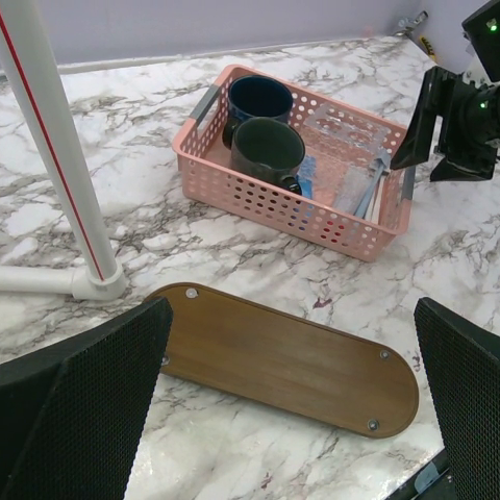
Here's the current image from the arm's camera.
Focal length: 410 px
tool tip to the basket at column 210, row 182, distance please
Around 38.1 cm.
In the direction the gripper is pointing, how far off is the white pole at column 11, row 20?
Around 12.9 cm.
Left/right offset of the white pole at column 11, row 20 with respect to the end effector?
Left: 13.6 cm.
